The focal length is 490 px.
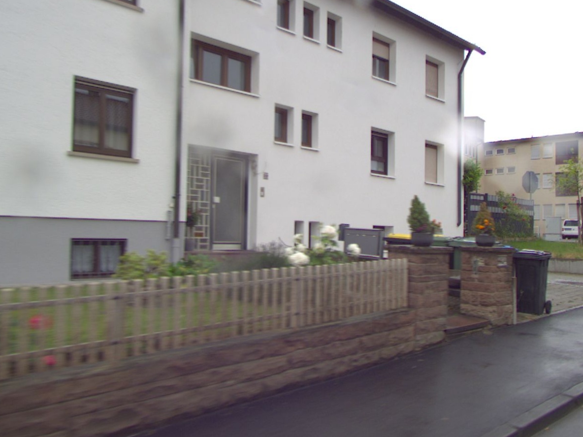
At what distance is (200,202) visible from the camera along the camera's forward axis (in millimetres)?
10455

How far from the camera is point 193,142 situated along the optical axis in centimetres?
1012

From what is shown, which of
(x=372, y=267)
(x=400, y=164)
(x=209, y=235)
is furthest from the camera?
(x=400, y=164)

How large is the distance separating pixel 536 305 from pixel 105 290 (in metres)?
6.30

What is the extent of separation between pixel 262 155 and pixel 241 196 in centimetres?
102

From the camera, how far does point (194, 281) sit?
22.4 feet

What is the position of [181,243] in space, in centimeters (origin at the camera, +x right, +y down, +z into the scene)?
(-225, 50, 993)

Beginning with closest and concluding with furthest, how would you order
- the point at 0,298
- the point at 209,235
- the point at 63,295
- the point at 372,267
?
the point at 372,267, the point at 0,298, the point at 63,295, the point at 209,235

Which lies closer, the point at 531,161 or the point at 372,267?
the point at 372,267

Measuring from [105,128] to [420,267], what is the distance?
20.2ft

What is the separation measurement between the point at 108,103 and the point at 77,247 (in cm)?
254

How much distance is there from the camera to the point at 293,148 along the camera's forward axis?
38.8 feet

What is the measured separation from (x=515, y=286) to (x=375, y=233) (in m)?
2.72

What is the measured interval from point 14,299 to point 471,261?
5.50m

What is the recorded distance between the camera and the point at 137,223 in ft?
28.5

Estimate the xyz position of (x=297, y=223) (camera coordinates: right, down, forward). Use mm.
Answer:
(145, 114, 12206)

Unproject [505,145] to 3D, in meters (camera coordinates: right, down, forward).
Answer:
(25.15, -8.28, 58.74)

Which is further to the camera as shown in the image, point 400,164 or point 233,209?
point 400,164

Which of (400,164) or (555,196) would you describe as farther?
(555,196)

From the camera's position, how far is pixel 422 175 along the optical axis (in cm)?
1537

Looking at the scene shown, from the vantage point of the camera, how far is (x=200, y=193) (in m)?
10.5

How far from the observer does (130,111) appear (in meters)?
8.80

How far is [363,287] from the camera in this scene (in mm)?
5533
